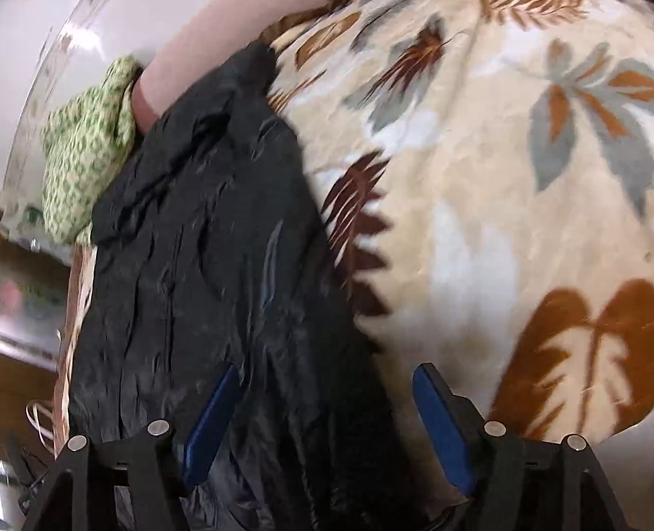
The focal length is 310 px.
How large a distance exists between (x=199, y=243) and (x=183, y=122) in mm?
189

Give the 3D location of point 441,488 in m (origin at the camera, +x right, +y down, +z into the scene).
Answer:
(0.048, 0.091, 0.095)

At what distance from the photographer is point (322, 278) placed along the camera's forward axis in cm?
16.0

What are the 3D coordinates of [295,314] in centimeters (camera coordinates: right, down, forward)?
(-1.6, 2.5, 15.4)

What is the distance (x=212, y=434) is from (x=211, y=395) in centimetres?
1.3

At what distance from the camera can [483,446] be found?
0.203ft

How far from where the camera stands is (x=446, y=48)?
20.1 cm

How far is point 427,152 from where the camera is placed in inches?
6.50

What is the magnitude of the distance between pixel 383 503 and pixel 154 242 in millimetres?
353

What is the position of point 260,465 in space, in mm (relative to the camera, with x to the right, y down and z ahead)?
(-35, 104, 132)

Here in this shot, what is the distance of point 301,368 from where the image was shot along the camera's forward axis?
5.47 inches

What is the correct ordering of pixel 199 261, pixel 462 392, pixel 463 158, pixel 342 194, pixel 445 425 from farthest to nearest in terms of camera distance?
pixel 199 261 → pixel 342 194 → pixel 463 158 → pixel 462 392 → pixel 445 425

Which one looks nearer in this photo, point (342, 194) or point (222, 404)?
point (222, 404)

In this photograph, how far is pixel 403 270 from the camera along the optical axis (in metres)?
0.143

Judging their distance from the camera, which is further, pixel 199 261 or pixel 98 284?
pixel 98 284

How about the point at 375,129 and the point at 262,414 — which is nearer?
the point at 262,414

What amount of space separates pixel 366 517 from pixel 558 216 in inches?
6.22

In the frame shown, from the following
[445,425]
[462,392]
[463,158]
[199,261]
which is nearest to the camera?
[445,425]

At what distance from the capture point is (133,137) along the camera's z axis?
57.9 cm

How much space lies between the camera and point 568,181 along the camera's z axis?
103 millimetres

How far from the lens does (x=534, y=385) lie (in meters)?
0.093

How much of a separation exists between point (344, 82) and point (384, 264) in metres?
0.229

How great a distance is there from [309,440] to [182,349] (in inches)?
5.13
